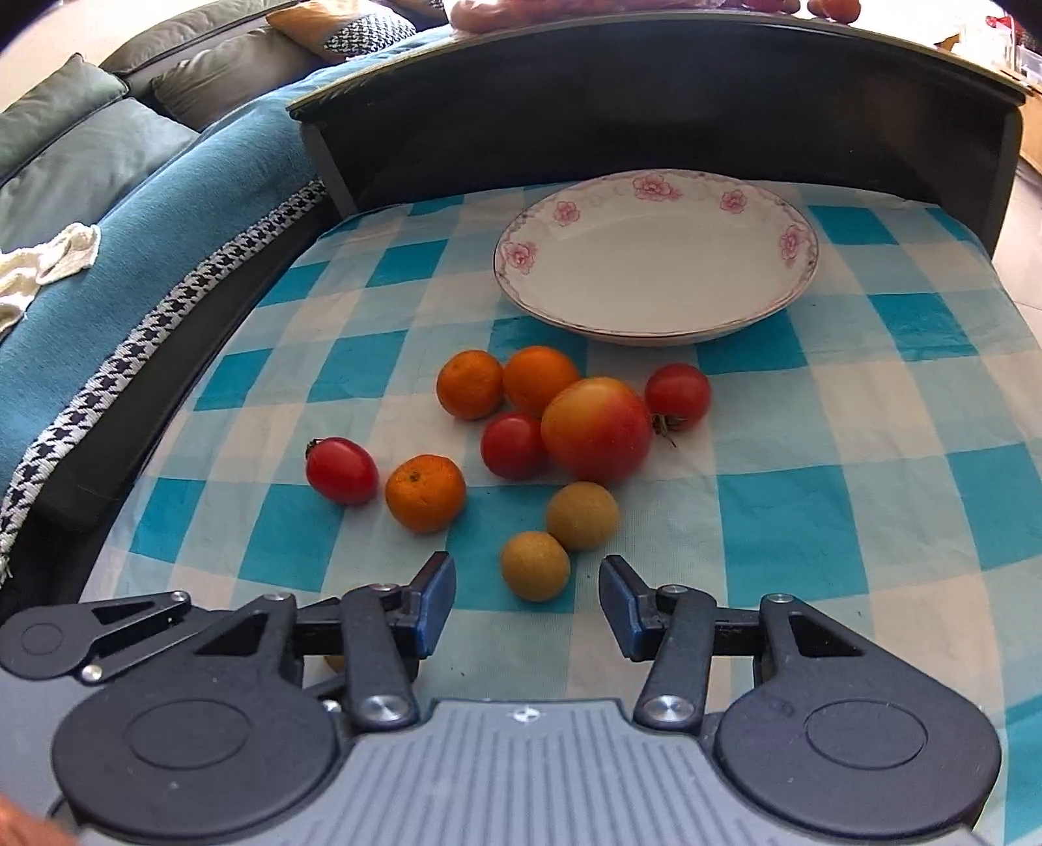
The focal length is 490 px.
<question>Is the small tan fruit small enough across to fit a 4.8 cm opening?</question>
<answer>Yes</answer>
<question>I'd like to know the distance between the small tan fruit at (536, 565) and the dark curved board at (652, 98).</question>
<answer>Roughly 33.2 cm</answer>
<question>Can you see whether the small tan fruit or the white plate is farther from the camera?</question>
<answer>The white plate</answer>
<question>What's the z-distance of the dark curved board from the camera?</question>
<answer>Roughly 27.8 cm</answer>
